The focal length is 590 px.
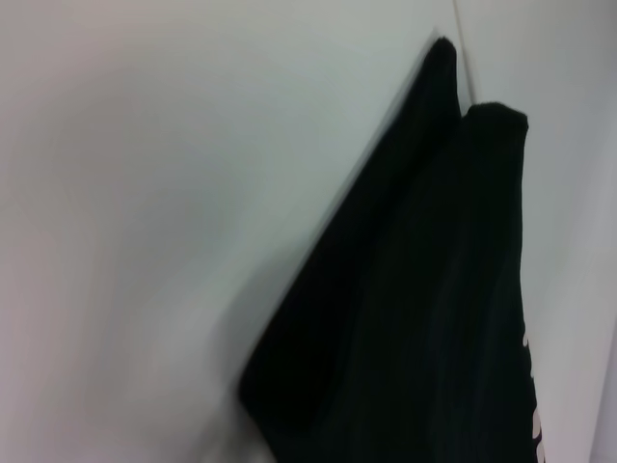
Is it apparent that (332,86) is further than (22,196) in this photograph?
Yes

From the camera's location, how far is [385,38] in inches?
9.57

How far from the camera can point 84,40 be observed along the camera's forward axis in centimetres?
12.7

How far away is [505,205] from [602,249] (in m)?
0.618

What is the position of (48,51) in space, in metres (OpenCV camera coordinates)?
(-0.051, -0.037, 0.120)

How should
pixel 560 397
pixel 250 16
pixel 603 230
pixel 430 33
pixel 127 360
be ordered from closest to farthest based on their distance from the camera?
1. pixel 127 360
2. pixel 250 16
3. pixel 430 33
4. pixel 560 397
5. pixel 603 230

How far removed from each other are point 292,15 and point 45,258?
11.2cm

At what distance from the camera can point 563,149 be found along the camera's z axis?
0.559 meters

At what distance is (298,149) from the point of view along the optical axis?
19.7cm

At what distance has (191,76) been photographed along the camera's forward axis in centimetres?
15.4

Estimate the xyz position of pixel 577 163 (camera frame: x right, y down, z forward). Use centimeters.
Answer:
(28.9, -7.5, 62.2)

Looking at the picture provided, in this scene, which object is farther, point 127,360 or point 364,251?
point 364,251

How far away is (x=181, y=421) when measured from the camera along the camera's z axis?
161mm

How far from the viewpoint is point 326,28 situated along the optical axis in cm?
20.6

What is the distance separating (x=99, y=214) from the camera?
133mm

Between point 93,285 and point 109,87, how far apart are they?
4.5 centimetres

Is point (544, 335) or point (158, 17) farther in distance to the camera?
point (544, 335)

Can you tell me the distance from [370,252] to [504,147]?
115 millimetres

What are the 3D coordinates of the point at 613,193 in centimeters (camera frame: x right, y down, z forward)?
(46.6, -6.2, 88.8)

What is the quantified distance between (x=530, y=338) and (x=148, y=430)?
43.4 centimetres

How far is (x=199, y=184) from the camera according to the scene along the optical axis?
0.159 meters

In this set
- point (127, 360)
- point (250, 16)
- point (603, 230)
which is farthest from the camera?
point (603, 230)

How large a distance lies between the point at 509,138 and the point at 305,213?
0.148m
